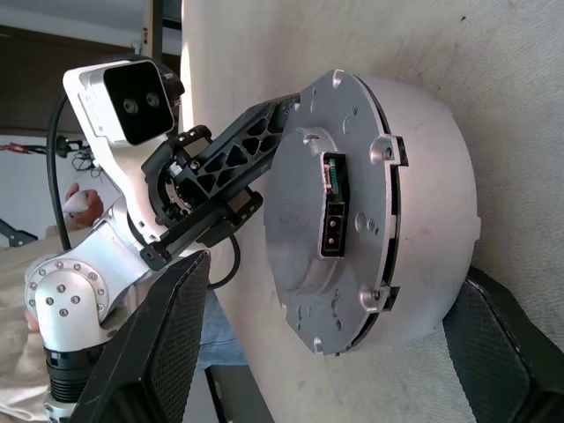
Compared with the surface at (x=416, y=264), is the surface at (x=137, y=183) farther from the camera? Return a boolean.
=> true
Compared with the surface at (x=109, y=131), is the surface at (x=111, y=272) farther from the camera? Return a boolean.
=> true
Compared with the surface at (x=199, y=150), is the surface at (x=514, y=266) farther from the camera? Return a boolean.
=> false
